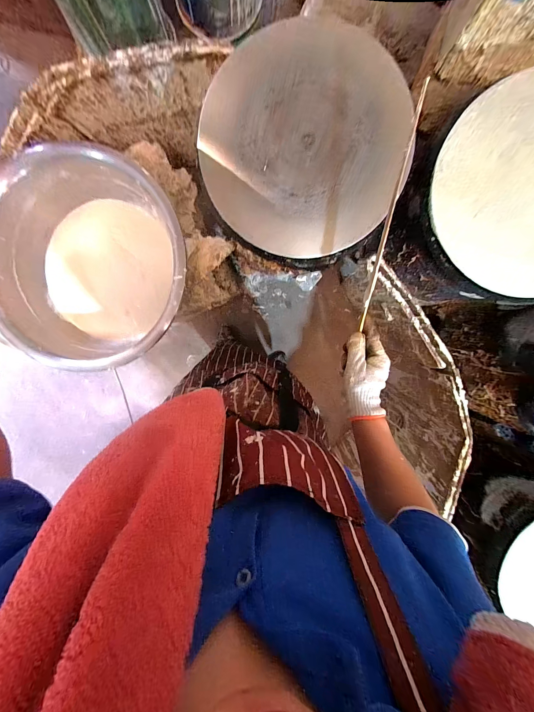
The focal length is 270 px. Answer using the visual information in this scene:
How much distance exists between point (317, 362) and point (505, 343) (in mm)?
789

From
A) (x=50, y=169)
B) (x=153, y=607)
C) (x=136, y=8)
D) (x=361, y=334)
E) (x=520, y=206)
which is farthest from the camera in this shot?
(x=136, y=8)

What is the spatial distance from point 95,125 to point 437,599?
124.7 cm

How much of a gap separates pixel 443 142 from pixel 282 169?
11.66 inches

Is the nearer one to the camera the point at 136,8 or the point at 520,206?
the point at 520,206

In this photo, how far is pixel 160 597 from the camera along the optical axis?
0.452 feet

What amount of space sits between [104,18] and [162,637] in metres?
1.324

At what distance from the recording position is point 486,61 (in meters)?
0.592

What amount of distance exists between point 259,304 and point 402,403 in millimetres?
799

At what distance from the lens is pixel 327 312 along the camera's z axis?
1.355 metres

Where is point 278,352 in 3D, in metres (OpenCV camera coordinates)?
(0.061, -0.020, 1.383)

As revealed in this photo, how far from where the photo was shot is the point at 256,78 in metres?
0.460

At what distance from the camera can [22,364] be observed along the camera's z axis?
1.397 m

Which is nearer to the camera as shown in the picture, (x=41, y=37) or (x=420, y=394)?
(x=420, y=394)

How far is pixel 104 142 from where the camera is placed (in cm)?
87.1

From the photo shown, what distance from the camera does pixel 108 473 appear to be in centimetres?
21.2

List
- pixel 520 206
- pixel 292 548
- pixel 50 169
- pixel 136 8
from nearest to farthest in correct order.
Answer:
pixel 292 548 → pixel 520 206 → pixel 50 169 → pixel 136 8

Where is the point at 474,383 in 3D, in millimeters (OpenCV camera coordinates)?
(590, 78, 766)

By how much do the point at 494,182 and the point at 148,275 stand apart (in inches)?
31.59

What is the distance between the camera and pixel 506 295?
20.82 inches

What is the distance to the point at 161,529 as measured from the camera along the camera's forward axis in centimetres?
16.6

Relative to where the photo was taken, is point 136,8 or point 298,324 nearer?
point 136,8

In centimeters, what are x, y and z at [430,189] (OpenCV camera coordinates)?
(30.4, -31.0, 50.2)
